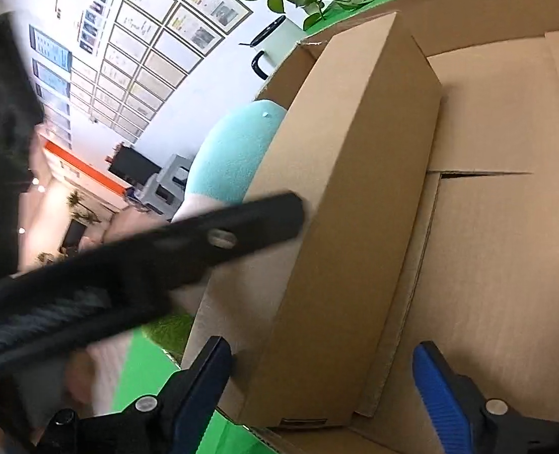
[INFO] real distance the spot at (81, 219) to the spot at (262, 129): 6568 millimeters.
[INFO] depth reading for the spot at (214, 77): 1694 millimeters.
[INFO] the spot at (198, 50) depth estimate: 1515 millimeters.
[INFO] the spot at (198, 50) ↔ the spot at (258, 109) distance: 1631 millimeters.
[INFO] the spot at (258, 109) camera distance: 244 millimeters.
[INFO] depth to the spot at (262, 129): 233 millimeters.
